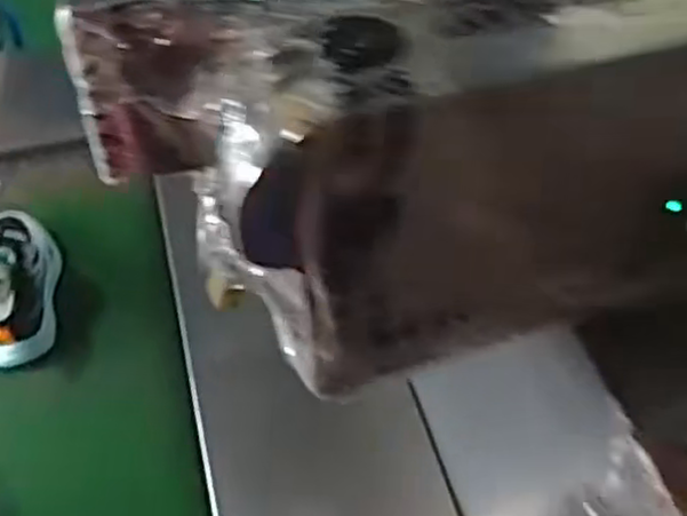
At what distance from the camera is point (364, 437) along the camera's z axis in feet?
3.35

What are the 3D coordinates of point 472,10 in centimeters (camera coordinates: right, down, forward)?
(5.4, -10.4, 31.9)

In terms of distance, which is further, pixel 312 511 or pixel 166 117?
pixel 312 511

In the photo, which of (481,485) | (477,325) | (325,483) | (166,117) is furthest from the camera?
(325,483)

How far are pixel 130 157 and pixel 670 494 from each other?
33.4 cm

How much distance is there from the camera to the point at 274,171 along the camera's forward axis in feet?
0.99

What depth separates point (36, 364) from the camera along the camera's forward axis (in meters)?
0.98

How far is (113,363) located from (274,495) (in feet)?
0.93

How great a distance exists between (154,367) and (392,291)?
2.046ft

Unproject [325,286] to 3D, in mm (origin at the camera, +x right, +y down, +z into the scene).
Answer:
(-8, 12, 365)

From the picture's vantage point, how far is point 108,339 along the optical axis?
0.99 m

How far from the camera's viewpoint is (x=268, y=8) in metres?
0.33

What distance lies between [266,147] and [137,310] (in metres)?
0.75

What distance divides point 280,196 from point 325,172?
0.02 m

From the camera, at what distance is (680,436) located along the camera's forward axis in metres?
0.44

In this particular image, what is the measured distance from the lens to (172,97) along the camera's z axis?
34.6 cm

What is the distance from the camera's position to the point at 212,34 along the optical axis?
1.071 ft

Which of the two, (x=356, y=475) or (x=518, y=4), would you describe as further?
(x=356, y=475)

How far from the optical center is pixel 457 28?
0.32m

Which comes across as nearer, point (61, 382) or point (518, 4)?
point (518, 4)

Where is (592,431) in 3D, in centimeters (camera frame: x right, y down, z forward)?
(15.9, 10.9, 50.2)

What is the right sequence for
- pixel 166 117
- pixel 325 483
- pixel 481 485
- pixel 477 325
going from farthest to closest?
pixel 325 483, pixel 481 485, pixel 477 325, pixel 166 117

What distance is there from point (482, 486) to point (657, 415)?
14.55 inches
